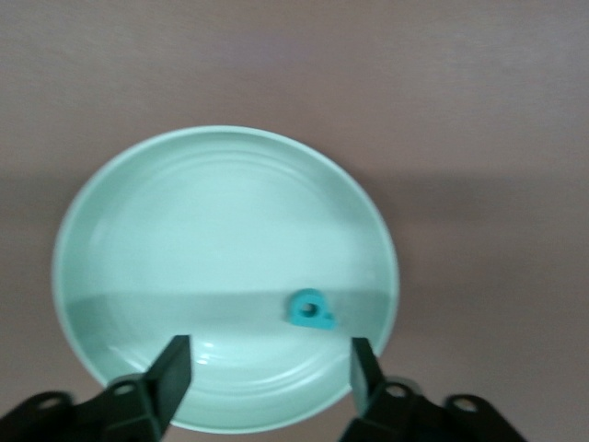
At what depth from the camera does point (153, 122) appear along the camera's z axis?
20.5 cm

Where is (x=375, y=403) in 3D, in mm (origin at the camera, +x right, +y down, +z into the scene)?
(23, 54, 105)

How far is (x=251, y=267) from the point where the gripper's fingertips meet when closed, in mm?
74

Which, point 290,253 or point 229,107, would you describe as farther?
point 290,253

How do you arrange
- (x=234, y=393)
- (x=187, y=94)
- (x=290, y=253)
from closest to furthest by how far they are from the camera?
(x=187, y=94) < (x=290, y=253) < (x=234, y=393)

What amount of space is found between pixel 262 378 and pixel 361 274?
0.337ft

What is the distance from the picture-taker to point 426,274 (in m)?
0.239

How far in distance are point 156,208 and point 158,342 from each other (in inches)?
3.63

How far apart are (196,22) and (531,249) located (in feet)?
0.825

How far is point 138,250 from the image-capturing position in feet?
0.718

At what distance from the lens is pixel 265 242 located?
0.224 m

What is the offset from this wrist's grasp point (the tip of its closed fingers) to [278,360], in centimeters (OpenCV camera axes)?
(-0.2, 3.6, 8.3)

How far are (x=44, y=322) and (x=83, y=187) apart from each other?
0.099 meters

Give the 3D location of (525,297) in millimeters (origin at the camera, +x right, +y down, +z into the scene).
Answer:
(160, 53, 248)

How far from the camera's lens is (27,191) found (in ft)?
0.694

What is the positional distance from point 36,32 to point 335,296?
8.98 inches

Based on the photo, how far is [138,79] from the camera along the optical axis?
0.198m

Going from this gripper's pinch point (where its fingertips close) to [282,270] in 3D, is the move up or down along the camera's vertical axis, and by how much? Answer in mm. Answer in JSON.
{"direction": "up", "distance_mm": 29}

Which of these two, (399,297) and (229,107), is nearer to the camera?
(229,107)

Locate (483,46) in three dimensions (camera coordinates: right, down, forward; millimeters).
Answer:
(107, -101, 202)

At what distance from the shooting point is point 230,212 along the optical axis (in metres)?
0.217

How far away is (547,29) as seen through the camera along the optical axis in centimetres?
20.1

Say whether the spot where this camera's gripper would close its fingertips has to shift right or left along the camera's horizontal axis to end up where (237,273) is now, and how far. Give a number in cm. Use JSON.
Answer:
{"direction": "left", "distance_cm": 2.7}

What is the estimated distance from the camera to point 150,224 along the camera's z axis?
215mm

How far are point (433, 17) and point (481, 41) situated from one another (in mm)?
32

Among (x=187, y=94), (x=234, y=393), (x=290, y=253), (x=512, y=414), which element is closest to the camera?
(x=187, y=94)

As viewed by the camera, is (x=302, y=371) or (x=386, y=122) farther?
(x=302, y=371)
